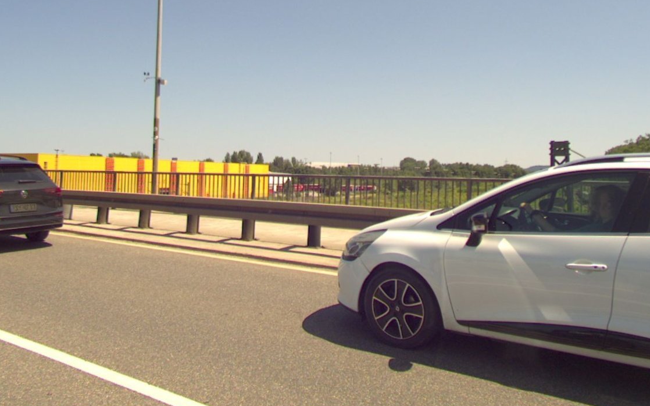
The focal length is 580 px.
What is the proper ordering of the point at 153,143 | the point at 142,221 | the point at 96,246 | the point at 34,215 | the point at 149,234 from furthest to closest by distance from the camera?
the point at 153,143, the point at 142,221, the point at 149,234, the point at 96,246, the point at 34,215

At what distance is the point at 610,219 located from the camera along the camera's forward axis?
3850 mm

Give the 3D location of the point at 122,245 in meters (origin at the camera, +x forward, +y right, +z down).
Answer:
(9.65, -3.40, 0.68)

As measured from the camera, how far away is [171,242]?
31.0 ft

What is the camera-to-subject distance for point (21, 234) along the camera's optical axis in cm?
808

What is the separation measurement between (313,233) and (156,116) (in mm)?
6714

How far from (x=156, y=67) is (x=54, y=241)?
6944 millimetres

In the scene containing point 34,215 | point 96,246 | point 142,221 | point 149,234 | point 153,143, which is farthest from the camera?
point 153,143

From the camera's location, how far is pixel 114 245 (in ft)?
31.4

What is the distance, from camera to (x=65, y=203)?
8.63 m

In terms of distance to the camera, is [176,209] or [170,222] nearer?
[176,209]

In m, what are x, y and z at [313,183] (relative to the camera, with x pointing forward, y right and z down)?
(11.86, -0.25, -0.39)

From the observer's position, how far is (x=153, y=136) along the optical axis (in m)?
15.1

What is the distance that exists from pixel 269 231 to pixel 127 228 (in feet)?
9.34

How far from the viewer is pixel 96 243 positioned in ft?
31.9

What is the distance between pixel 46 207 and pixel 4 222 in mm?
607

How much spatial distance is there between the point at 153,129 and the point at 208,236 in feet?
19.7

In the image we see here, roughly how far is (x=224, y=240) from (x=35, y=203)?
2.94 meters

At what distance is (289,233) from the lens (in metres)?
10.6

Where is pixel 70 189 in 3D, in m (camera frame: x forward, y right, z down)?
(8.74, -3.92, -0.21)

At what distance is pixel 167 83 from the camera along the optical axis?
15.1m

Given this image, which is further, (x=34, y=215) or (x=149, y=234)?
(x=149, y=234)

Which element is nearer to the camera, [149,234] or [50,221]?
[50,221]
